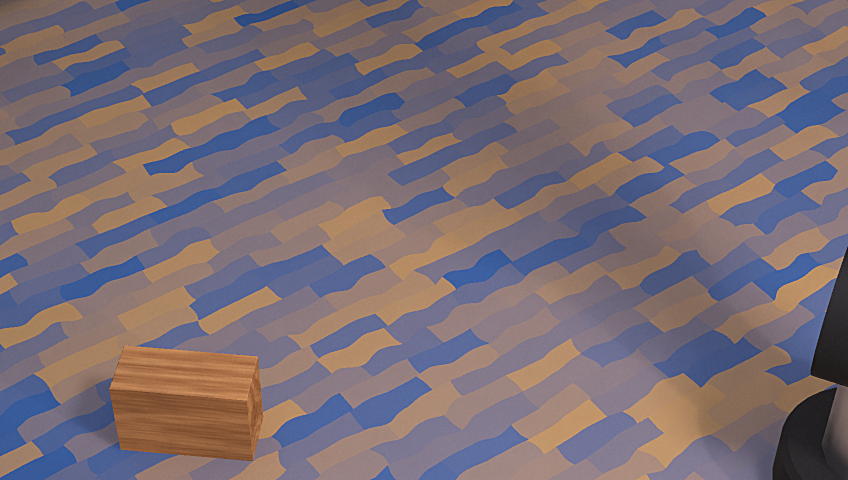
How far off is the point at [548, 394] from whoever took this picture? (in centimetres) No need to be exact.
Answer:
97 centimetres.
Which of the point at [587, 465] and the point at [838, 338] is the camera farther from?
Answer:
The point at [587, 465].
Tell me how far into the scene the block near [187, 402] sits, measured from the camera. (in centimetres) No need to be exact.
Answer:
90 centimetres.
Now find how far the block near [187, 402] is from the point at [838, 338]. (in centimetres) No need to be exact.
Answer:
37 centimetres.
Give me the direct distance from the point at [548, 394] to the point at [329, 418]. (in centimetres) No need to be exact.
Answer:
14 centimetres.
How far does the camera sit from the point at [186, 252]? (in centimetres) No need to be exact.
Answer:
106 centimetres.
